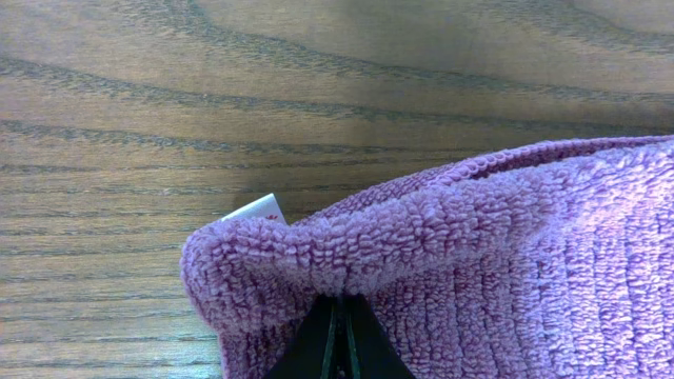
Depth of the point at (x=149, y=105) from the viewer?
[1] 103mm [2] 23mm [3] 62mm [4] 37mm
1
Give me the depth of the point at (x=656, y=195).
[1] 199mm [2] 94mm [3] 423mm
2
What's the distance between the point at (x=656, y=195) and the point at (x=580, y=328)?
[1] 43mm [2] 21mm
1
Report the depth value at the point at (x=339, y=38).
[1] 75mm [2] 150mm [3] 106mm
3
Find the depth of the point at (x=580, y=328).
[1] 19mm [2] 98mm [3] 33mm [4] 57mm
2
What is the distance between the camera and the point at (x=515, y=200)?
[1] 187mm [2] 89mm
2
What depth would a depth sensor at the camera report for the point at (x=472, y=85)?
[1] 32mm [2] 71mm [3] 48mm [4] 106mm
4
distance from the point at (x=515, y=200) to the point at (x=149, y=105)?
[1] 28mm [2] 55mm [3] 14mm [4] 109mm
4
